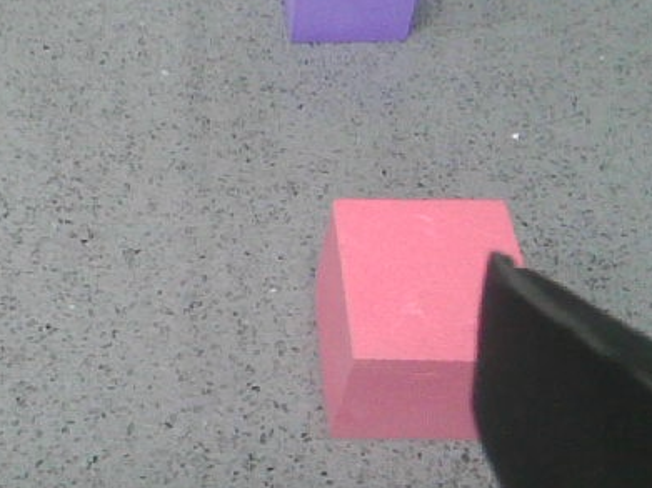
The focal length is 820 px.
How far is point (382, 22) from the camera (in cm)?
41.5
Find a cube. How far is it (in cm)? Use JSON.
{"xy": [404, 262], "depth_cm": 26.5}
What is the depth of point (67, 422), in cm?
29.0
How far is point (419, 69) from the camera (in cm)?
41.2
